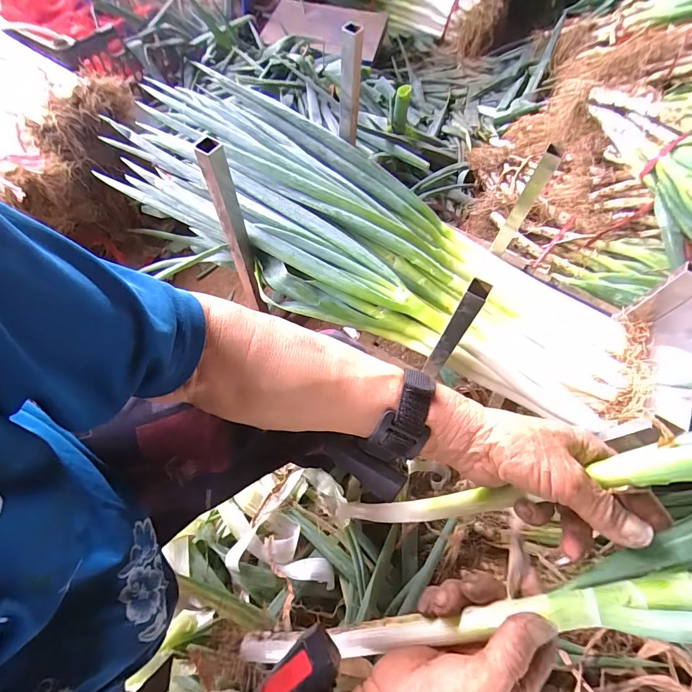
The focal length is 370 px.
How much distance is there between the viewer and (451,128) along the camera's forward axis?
104.9 cm

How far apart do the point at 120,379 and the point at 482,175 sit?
1024 mm

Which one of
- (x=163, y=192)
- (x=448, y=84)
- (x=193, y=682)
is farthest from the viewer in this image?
(x=448, y=84)

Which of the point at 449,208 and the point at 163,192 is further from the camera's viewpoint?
the point at 449,208

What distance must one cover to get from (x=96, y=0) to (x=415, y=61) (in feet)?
2.99

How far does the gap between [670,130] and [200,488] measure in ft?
3.36

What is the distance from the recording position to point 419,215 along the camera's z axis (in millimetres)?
682

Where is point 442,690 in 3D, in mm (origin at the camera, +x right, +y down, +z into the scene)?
(58, 205, 223)

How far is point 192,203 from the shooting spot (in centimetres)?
60.3

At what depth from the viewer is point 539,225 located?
82.7 centimetres

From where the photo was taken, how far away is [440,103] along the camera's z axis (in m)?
1.10

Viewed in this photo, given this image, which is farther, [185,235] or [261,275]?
[185,235]

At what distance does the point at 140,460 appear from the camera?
1.089 ft

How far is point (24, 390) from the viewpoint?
0.611 feet

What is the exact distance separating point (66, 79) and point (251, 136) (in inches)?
18.61

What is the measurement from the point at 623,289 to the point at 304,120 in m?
0.70

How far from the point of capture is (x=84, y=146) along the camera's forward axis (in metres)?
0.74

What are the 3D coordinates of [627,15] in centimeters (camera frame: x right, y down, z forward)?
(83.8, -98.2, 111.2)

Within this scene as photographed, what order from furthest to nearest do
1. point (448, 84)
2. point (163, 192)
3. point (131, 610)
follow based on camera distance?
point (448, 84), point (163, 192), point (131, 610)

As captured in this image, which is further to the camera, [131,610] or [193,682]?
[193,682]

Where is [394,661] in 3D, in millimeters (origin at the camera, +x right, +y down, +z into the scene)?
(34, 220, 260)

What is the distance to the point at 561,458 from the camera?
24.0 centimetres

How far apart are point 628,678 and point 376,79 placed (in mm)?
1332
